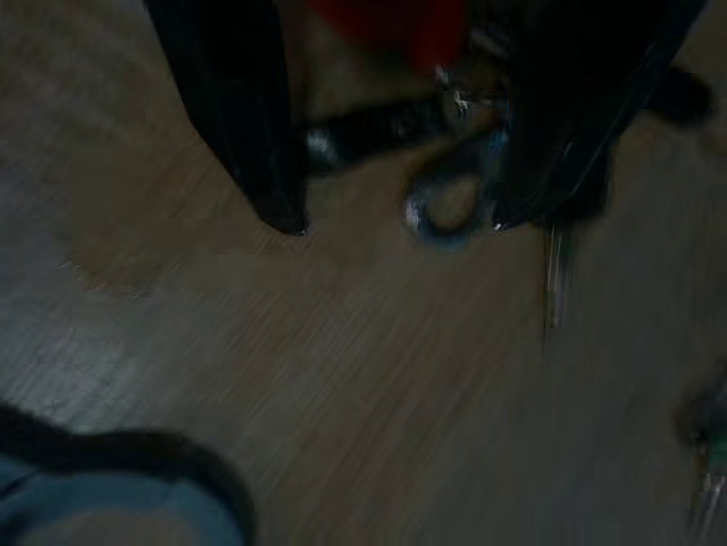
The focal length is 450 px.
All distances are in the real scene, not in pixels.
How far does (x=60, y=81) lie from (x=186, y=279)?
48mm

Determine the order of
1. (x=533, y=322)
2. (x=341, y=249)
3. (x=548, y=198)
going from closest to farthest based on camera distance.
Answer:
1. (x=548, y=198)
2. (x=341, y=249)
3. (x=533, y=322)

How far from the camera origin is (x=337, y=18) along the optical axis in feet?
0.343

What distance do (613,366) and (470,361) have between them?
0.192ft

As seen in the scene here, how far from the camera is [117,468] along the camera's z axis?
0.342 ft

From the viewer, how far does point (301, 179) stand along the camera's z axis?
110mm

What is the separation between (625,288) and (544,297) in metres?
0.033

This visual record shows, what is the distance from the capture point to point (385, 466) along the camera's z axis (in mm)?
137

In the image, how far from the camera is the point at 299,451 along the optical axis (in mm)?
127

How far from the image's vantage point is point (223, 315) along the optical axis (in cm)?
11.3

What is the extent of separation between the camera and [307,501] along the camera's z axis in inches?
5.15

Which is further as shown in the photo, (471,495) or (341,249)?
(471,495)

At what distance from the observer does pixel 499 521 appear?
0.156 m

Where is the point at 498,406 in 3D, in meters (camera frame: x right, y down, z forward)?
(0.044, 0.041, 0.145)

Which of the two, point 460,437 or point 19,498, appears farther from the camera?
point 460,437

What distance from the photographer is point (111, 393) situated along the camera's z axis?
0.355 ft

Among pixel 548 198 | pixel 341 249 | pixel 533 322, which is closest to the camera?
pixel 548 198

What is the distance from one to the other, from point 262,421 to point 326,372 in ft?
0.070

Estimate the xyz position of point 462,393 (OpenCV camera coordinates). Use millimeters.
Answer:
(31, 35, 140)

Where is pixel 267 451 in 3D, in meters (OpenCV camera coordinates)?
(-0.026, 0.047, 0.124)

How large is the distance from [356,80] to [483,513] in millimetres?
142

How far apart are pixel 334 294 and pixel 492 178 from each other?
2.18 inches
